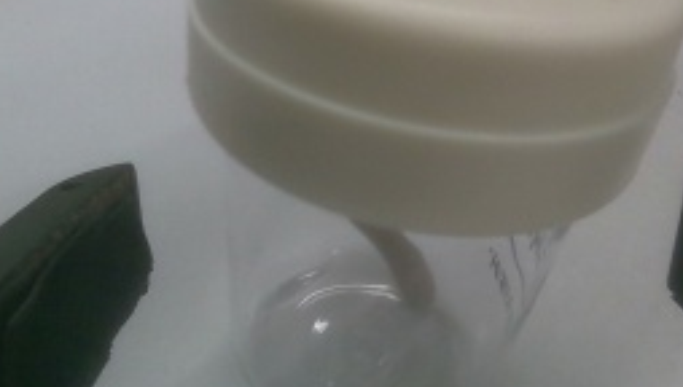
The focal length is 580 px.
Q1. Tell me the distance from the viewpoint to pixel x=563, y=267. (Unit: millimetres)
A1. 200

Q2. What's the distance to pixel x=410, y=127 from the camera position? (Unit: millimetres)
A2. 74

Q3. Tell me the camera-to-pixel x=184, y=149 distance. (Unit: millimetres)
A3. 226

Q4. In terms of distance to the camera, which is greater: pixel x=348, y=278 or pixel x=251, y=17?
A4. pixel x=348, y=278

